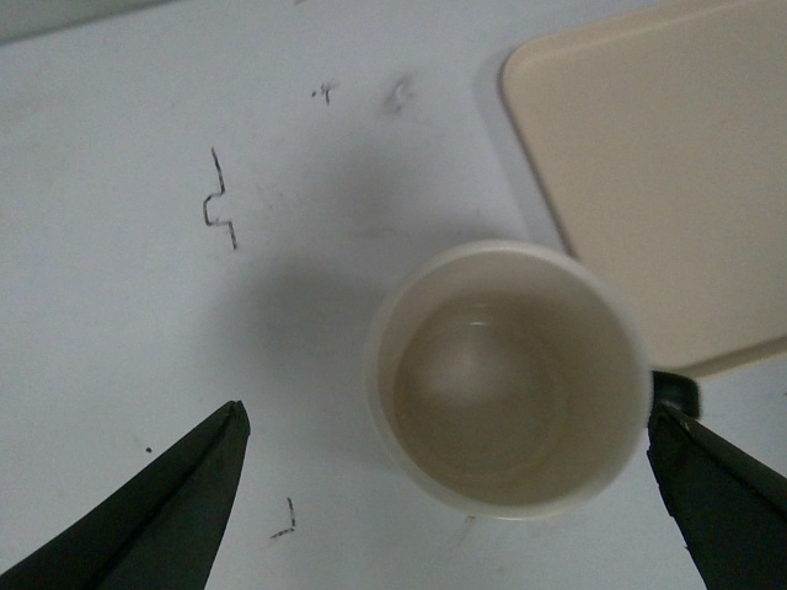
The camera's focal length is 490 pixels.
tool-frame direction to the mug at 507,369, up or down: down
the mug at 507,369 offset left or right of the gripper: right 5 cm
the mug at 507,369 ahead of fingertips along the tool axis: 12 cm
